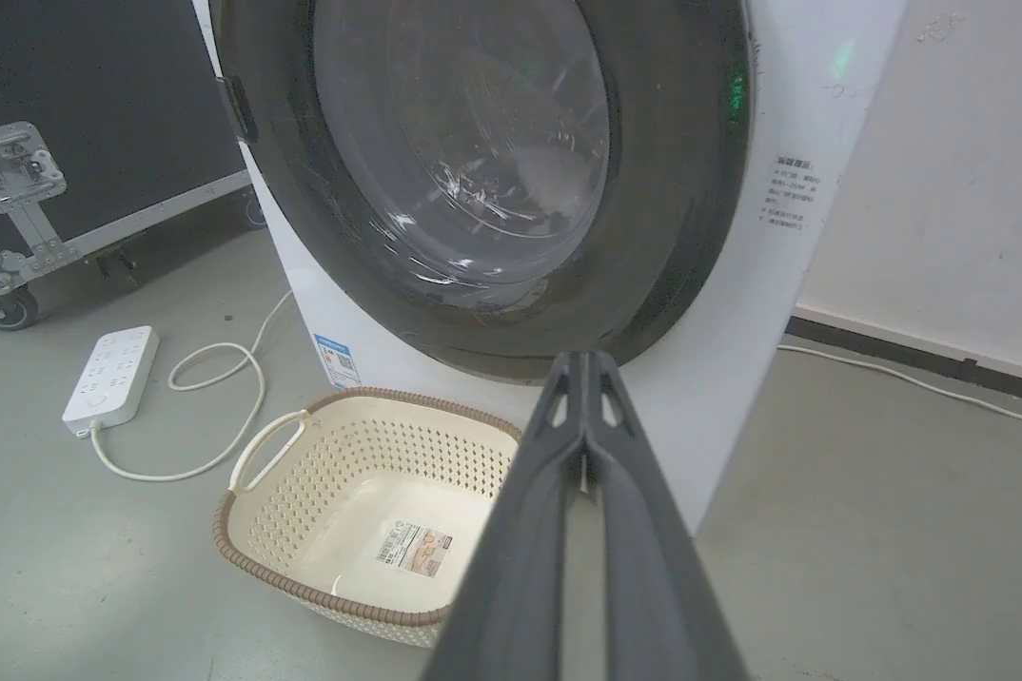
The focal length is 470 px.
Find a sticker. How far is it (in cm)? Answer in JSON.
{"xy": [416, 545], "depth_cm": 58.6}
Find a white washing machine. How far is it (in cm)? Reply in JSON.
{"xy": [547, 167], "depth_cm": 41.7}
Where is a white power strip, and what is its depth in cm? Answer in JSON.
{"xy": [107, 393], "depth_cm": 73.7}
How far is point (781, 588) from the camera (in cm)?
56.6
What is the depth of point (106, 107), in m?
0.822
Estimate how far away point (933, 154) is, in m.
0.683
